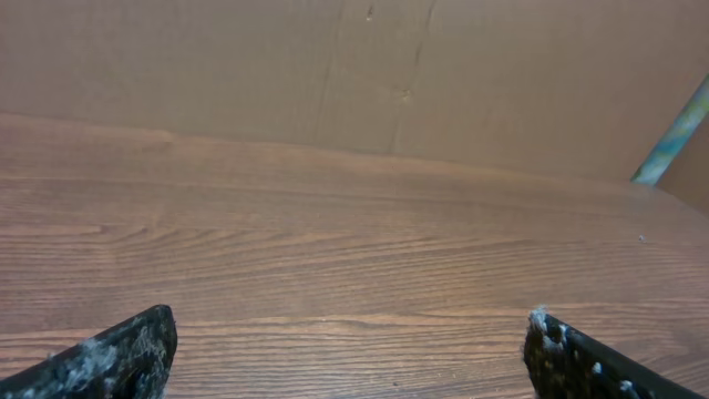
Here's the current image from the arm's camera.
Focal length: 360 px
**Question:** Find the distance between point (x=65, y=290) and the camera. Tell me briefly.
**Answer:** From the lens, point (x=65, y=290) is about 276 millimetres away.

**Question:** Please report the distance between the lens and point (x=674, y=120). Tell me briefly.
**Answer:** Measured from the camera, point (x=674, y=120) is 833 millimetres away.

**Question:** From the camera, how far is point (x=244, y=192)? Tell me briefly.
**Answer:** Measured from the camera, point (x=244, y=192) is 456 millimetres away.

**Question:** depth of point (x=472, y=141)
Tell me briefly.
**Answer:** Point (x=472, y=141) appears at a camera distance of 721 millimetres.

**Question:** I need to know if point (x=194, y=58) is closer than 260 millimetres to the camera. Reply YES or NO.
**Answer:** NO

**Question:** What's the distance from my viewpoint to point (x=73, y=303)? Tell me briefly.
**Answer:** In this image, the depth of point (x=73, y=303) is roughly 270 millimetres.

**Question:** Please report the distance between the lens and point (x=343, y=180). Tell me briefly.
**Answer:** Along the camera's viewing axis, point (x=343, y=180) is 547 millimetres out.

